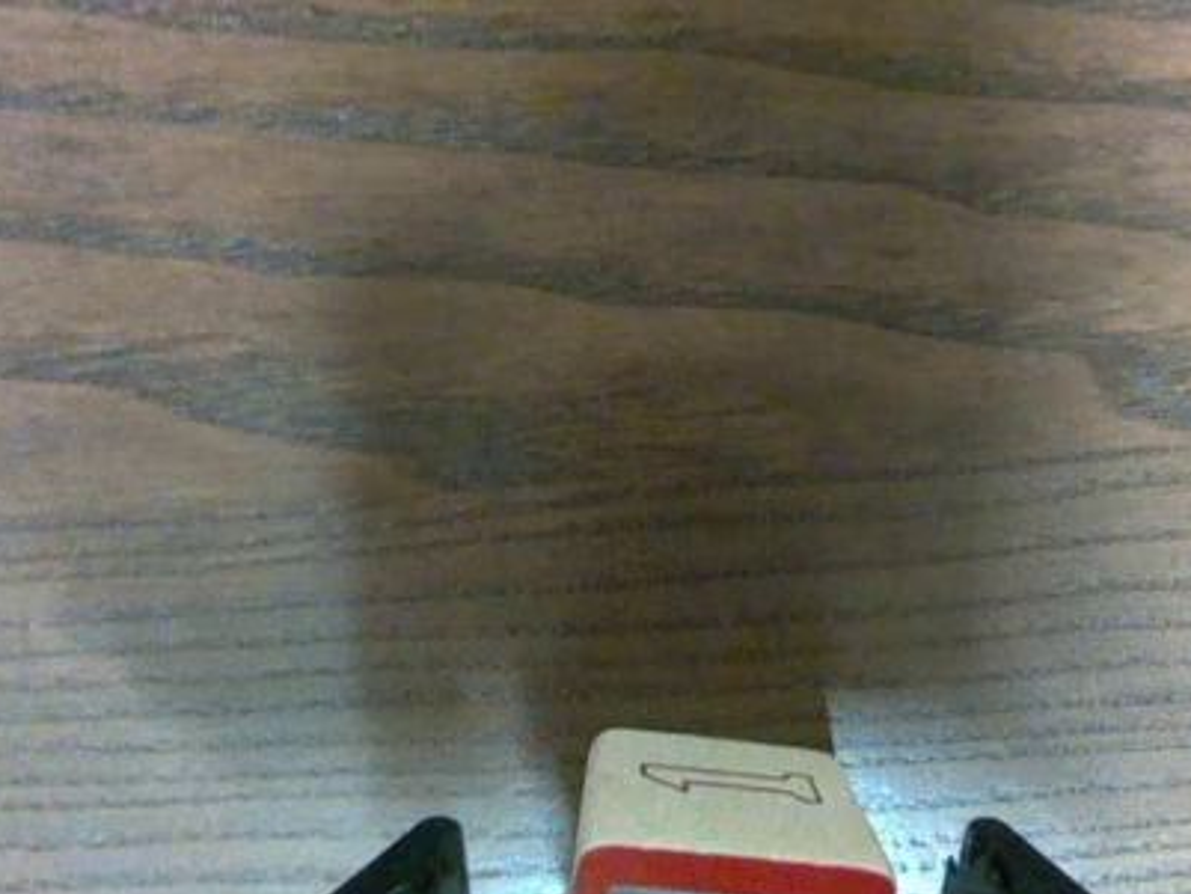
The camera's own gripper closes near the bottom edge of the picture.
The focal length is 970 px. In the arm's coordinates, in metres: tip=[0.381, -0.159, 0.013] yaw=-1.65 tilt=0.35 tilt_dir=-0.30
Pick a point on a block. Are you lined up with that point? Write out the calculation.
Block: at (732, 877)
Going straight down, the gripper lands at: (692, 876)
Error right in the image ≈ 0.003 m
Error up in the image ≈ 0.004 m
Image right, in the arm's axes = (cos(yaw), sin(yaw)) = (cos(-1.65), sin(-1.65)) = (-0.079, -0.997)
Image up, in the arm's axes = (-sin(yaw), cos(yaw)) = (0.997, -0.079)
Move = error right × image right + error up × image up = 0.003 × (-0.079, -0.997) + 0.004 × (0.997, -0.079) = (0.004, -0.003) m
Goal = tip + move = (0.381, -0.159) + (0.004, -0.003) = (0.385, -0.162) m
Distance to move = √(0.004² + (-0.003)²) = 0.005 m
Lined up (within 0.02 m)? 0.005 < 0.02, so yes
